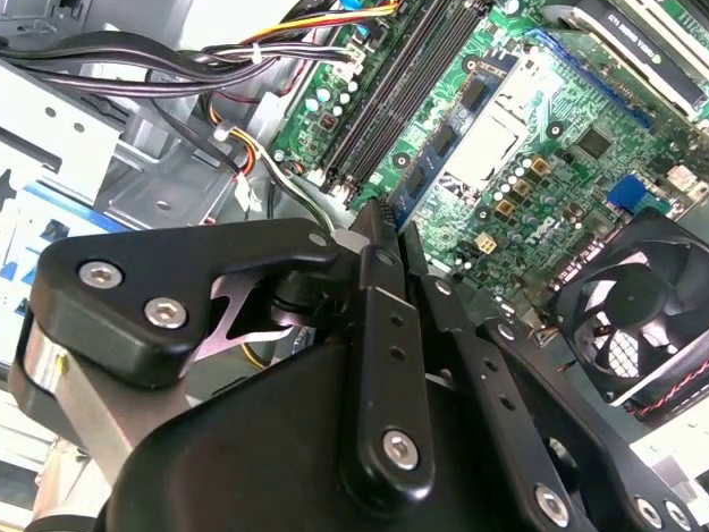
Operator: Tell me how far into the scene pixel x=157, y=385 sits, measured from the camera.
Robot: About 2.9 inches
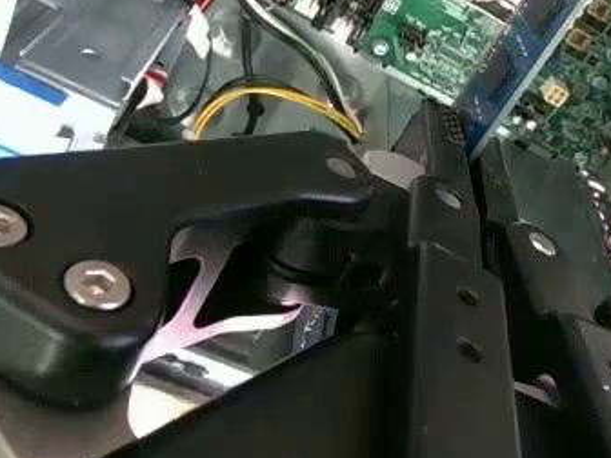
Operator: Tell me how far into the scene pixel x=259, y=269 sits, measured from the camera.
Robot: About 4.5 inches
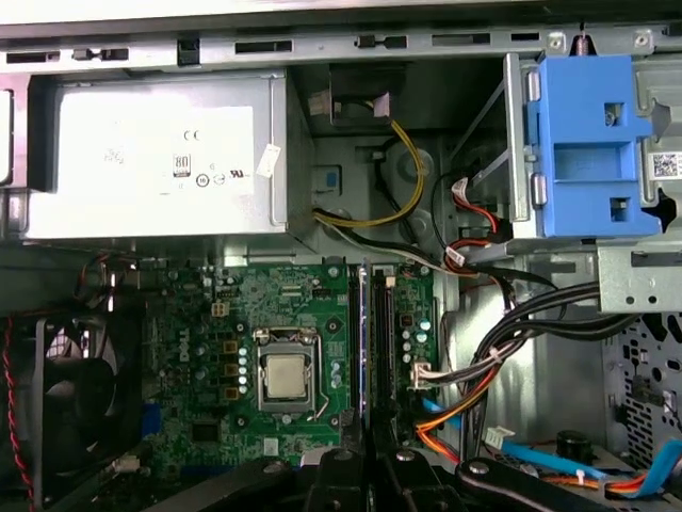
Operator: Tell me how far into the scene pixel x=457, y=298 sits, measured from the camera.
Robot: About 13.3 inches
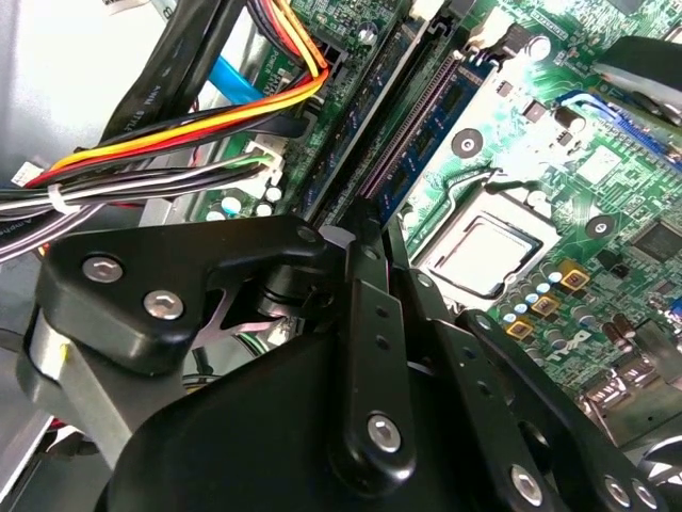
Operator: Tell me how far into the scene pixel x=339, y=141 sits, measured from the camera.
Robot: About 5.8 inches
